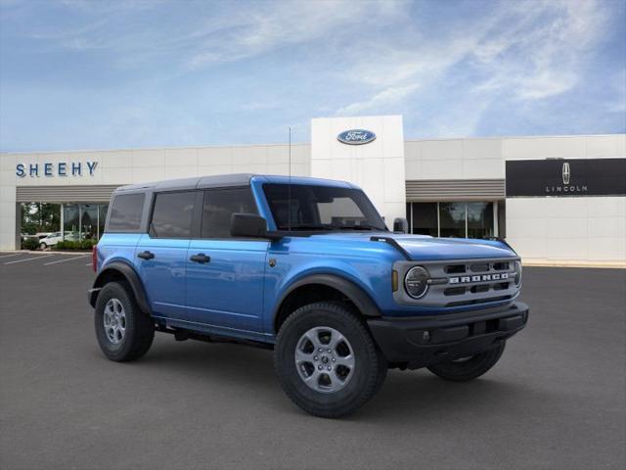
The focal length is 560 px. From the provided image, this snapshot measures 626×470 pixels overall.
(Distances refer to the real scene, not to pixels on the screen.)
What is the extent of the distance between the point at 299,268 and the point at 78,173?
107 feet

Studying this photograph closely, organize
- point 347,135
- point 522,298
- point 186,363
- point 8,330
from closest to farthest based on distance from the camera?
point 186,363 → point 8,330 → point 522,298 → point 347,135

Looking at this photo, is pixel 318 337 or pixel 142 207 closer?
pixel 318 337

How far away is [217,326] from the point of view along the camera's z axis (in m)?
5.26

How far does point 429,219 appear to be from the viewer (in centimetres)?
3056

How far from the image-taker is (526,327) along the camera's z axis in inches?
336

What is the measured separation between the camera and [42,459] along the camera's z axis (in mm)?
3477

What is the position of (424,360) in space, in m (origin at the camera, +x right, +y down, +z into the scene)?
(0.81, 0.92, 4.07)

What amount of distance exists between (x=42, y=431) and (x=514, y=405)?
12.1 ft

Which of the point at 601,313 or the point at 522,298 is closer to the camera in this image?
the point at 601,313

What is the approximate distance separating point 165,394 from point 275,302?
1.33m

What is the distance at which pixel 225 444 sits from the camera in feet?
12.2

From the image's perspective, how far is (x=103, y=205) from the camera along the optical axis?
3541 cm

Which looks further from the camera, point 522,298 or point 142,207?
point 522,298

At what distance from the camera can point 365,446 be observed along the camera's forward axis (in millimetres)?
3705

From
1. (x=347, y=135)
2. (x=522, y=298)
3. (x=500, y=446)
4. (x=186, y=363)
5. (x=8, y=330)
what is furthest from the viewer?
(x=347, y=135)

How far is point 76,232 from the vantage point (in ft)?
118

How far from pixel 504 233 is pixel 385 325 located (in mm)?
28334

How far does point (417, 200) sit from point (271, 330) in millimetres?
25730

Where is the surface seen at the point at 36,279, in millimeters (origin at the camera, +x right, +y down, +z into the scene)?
(-8350, 1345, 16859)

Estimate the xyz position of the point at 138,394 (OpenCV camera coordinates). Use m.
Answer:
(-1.54, 1.40, 4.93)

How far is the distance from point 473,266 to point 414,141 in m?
25.8

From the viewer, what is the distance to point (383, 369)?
162 inches
